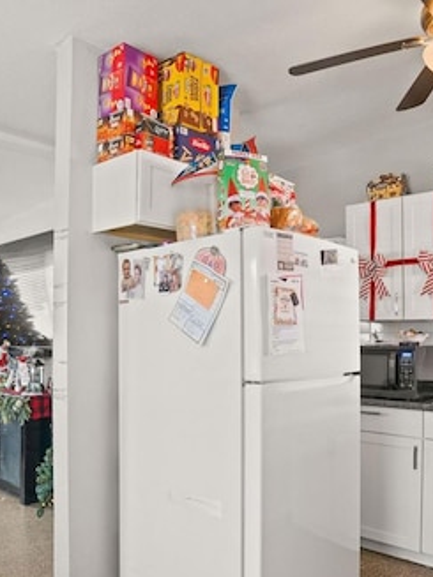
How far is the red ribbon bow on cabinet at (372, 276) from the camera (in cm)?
350.7
